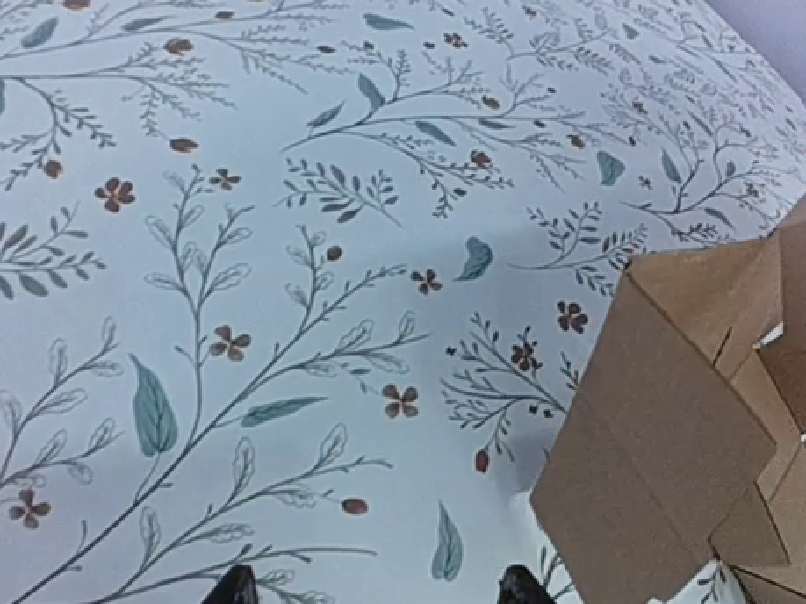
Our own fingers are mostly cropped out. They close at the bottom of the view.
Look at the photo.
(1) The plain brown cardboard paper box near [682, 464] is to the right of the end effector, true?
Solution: yes
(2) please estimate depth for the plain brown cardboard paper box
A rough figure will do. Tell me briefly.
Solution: 5 inches, roughly.
